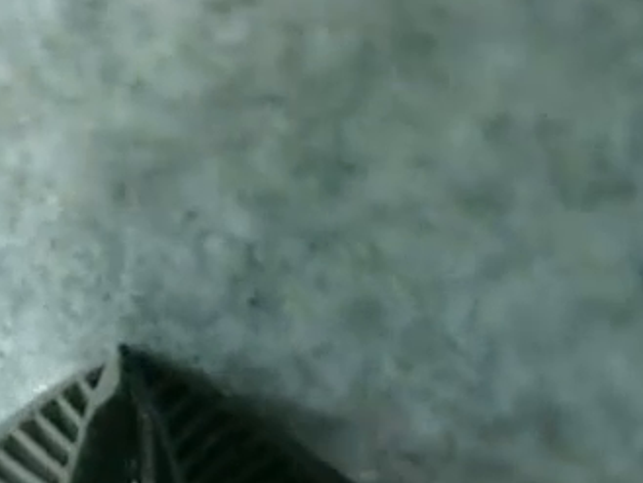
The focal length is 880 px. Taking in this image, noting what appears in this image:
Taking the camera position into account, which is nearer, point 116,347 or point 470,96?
point 470,96

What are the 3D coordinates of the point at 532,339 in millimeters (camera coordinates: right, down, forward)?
(23, 11, 103)

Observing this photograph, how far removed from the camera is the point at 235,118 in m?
0.103

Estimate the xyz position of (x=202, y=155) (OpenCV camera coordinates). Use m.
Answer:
(-0.014, -0.010, 0.106)

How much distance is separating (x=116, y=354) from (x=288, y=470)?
3.5 centimetres

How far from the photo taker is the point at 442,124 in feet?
0.321

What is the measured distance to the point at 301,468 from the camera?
9.8 cm

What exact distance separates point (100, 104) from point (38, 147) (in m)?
0.011

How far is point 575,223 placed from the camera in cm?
9.8

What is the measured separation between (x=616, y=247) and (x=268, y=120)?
0.040 m

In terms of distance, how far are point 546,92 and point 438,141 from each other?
1.2 centimetres

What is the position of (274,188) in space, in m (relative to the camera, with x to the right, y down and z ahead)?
(-0.006, -0.006, 0.105)

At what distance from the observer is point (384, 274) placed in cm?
10.5

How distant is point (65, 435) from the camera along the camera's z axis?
104mm

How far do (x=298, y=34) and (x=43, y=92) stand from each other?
34 mm

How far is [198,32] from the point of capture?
0.101 meters

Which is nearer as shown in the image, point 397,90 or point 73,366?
point 397,90

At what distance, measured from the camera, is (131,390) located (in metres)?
0.115

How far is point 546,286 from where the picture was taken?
0.101m
